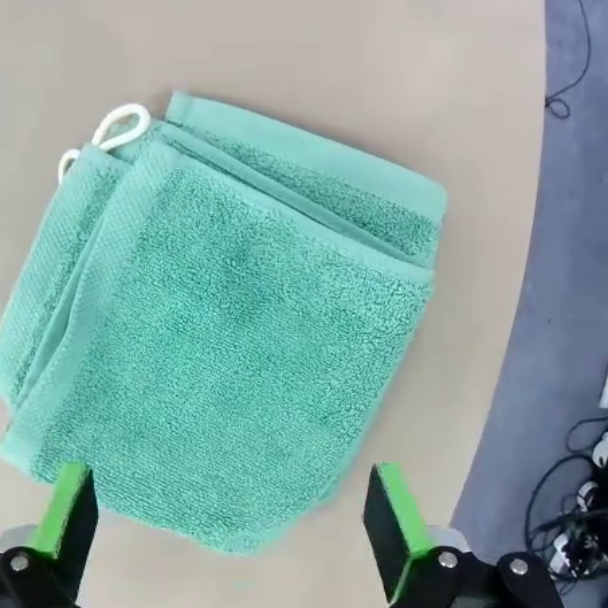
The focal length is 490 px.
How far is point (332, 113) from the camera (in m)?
0.24
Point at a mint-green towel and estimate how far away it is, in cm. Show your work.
Position in the image: (223, 289)
Edges: (34, 244), (383, 392)
Size in the image = sqrt((383 - 34)**2 + (392 - 244)**2) = 379 px
Real size ~ 19.7 cm
Distance from the camera = focal length * real size / size in the image = 490 * 19.7 / 379 = 25.5 cm
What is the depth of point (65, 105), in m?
0.25
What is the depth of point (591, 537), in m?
1.14
